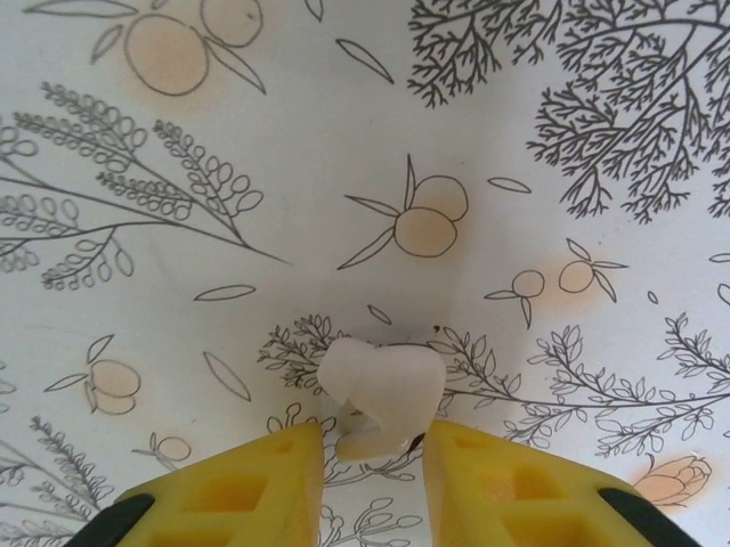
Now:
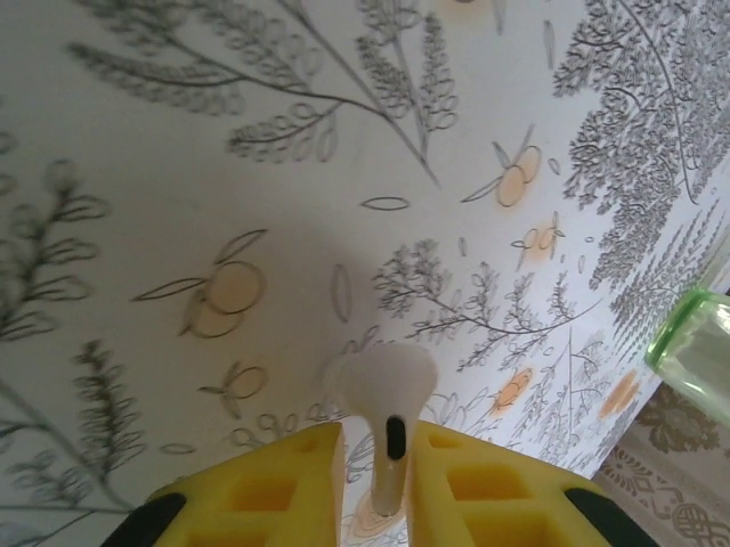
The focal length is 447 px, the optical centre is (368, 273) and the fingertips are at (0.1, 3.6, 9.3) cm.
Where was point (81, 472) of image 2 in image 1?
[77, 498]
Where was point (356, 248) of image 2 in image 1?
[216, 337]
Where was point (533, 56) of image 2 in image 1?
[343, 84]
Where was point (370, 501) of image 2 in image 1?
out of view
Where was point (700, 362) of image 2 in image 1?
out of view
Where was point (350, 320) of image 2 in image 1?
[255, 399]
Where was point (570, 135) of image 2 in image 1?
[519, 135]
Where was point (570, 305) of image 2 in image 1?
out of view
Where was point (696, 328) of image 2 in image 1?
out of view
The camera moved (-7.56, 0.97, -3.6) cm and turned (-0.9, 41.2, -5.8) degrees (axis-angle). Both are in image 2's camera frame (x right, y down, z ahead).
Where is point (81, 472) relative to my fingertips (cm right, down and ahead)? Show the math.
Same point in image 1: (77, 498)
Lens distortion: small
Without the rotation = (77, 498) rotated by (0.9, -41.2, 5.8) degrees = (-1332, 836)
Parallax in x = -1332 − 81 = -1413 px
Pixels from centre = -1332 − 368 = -1700 px
Depth = (focal length × move right − pixels from centre × move ahead) / parallax = (447 × (-7.56) − (-1700) × (-3.6)) / (-1413) = (-3379.32 − 6120) / (-1413) = -9499.32 / (-1413) = 6.7 cm
Right of the camera = (x − centre x) × depth / focal length = (81 − 368) × 6.7 / 447 = -4.3 cm
Down from the camera = (y − centre y) × depth / focal length = (472 − 273) × 6.7 / 447 = 3.0 cm
Offset = (right, down, depth) − fingertips = (-4.3, 3.0, 6.7) − (0.1, 3.6, 9.3) = (-4.4, -0.6, -2.6) cm
Between the fingers? maybe
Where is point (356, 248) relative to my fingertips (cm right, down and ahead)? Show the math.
Same point in image 1: (216, 337)
Lens distortion: small
Without the rotation = (216, 337) rotated by (0.9, -41.2, 5.8) degrees = (-418, 327)
Parallax in x = -418 − 356 = -774 px
Pixels from centre = -418 − 368 = -786 px
Depth = (focal length × move right − pixels from centre × move ahead) / parallax = (447 × (-7.56) − (-786) × (-3.6)) / (-774) = (-3379.32 − 2829.6) / (-774) = -6208.92 / (-774) = 8.0 cm
Right of the camera = (x − centre x) × depth / focal length = (356 − 368) × 8.0 / 447 = -0.2 cm
Down from the camera = (y − centre y) × depth / focal length = (248 − 273) × 8.0 / 447 = -0.4 cm
Offset = (right, down, depth) − fingertips = (-0.2, -0.4, 8.0) − (0.1, 3.6, 9.3) = (-0.3, -4.0, -1.3) cm
Between the fingers? no
